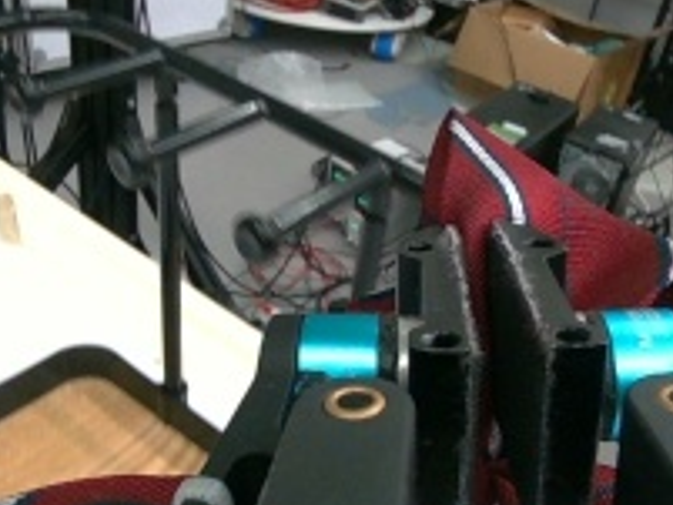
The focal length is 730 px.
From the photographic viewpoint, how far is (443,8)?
3.10 m

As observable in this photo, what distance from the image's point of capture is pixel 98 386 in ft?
1.18

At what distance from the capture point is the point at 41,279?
17.40 inches

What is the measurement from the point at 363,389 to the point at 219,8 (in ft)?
8.10

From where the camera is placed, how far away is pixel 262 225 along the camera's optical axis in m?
0.17

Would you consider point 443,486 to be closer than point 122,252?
Yes

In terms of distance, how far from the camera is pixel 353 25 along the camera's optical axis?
2741 mm

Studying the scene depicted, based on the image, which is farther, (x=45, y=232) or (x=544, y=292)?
(x=45, y=232)

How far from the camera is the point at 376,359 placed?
0.263ft

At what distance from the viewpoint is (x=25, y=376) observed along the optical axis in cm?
34.1

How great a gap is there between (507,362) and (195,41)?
96.53 inches

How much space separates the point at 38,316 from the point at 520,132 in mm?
1251

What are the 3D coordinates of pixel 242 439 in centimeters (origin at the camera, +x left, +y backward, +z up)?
(0.9, -7.2, -1.8)

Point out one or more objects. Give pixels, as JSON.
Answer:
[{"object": "red tie", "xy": [517, 212]}]

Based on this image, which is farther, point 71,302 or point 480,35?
point 480,35

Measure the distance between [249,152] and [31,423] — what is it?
1781 mm

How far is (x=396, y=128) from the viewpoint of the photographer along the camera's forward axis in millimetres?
2318

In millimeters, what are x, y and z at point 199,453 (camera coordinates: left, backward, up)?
(61, -333, -91)
